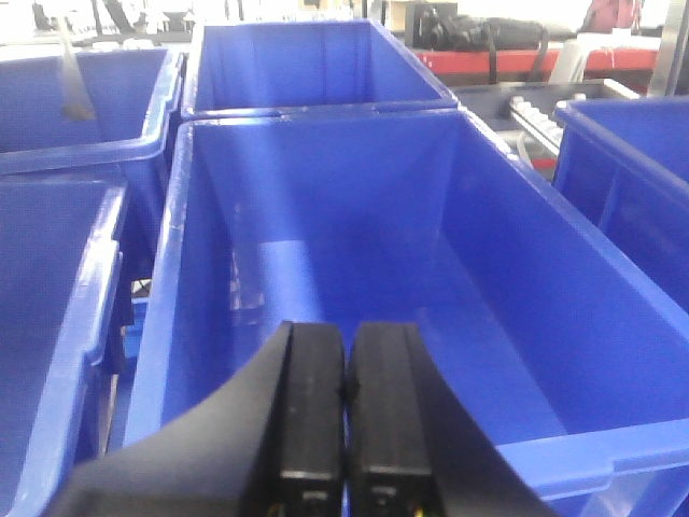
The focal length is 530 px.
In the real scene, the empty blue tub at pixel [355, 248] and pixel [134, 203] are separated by 289 mm, point to point.
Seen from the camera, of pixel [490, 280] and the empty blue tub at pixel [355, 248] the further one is the empty blue tub at pixel [355, 248].
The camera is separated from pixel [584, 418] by 447 mm.
